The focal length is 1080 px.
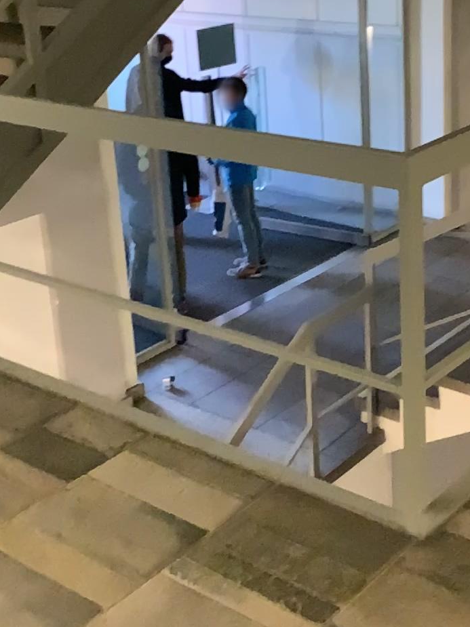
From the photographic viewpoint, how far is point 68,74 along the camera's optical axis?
13.3 ft

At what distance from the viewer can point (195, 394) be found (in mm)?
3257

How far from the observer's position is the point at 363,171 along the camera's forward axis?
237 centimetres

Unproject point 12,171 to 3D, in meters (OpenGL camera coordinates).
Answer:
(-0.84, 0.54, -4.11)

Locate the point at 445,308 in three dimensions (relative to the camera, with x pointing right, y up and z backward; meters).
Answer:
(0.54, 0.01, -2.76)

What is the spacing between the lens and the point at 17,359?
11.7ft

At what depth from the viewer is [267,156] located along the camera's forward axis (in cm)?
254

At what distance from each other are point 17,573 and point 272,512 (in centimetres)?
60

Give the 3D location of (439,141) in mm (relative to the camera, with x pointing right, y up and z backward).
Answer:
(470, 394, -2433)

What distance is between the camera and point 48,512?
2.74m

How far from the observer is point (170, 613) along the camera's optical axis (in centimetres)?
236

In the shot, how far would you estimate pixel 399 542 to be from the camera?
252 cm

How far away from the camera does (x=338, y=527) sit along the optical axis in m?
2.60
